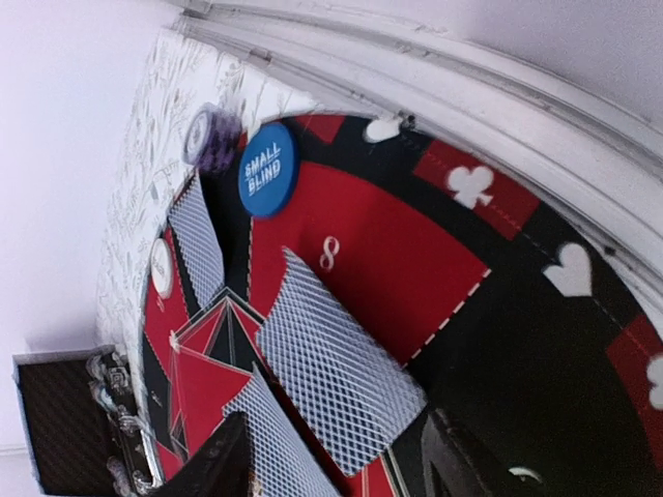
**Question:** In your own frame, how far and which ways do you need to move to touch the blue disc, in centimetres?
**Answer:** 3.1 centimetres left / 5.4 centimetres up / 10.8 centimetres forward

